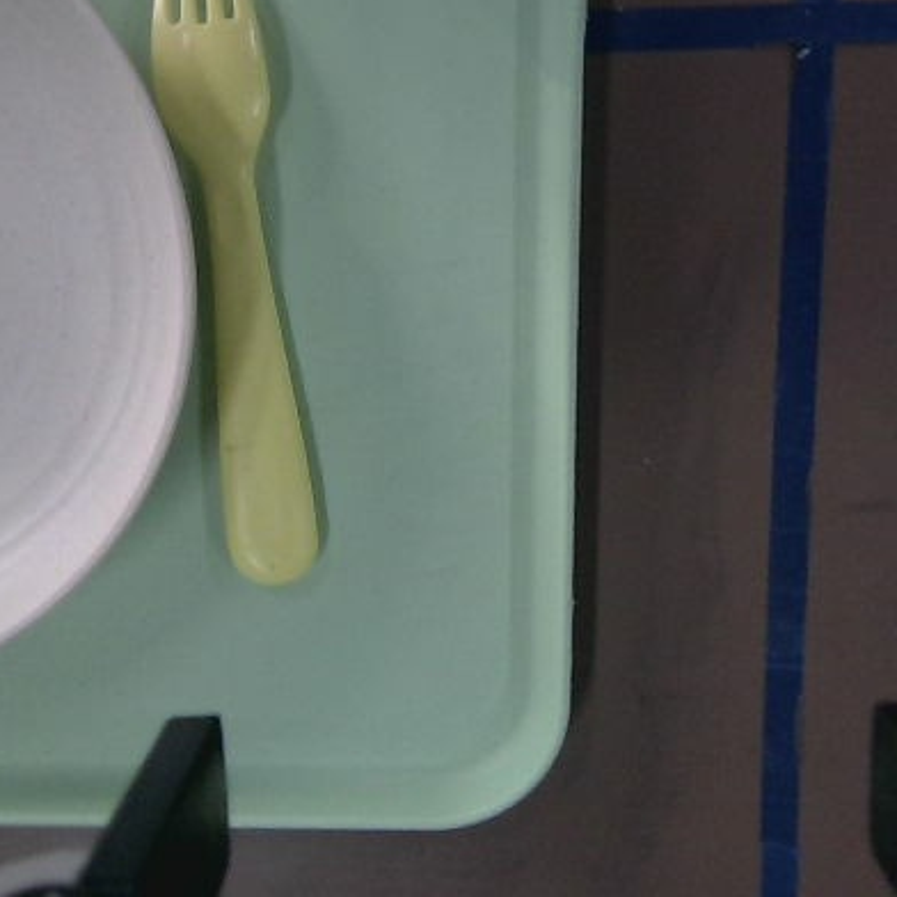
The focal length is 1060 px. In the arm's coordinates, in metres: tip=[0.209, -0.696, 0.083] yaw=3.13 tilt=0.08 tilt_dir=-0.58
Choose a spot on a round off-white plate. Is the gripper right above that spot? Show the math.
Round off-white plate: pixel (24, 266)
Going straight down, the gripper lands at: (542, 561)
Error right in the picture ≈ -0.123 m
Error up in the picture ≈ 0.075 m
Picture right, in the arm's axes = (cos(yaw), sin(yaw)) = (cos(3.13), sin(3.13)) = (-1.000, 0.012)
Picture up, in the arm's axes = (-sin(yaw), cos(yaw)) = (-0.012, -1.000)
Move = error right × picture right + error up × picture up = -0.123 × (-1.000, 0.012) + 0.075 × (-0.012, -1.000) = (0.122, -0.076) m
Target = tip + move = (0.209, -0.696) + (0.122, -0.076) = (0.331, -0.772) m
Length of the move = √(0.122² + (-0.076)²) = 0.144 m
Lined up (within 0.02 m)? 0.144 ≥ 0.02, so no
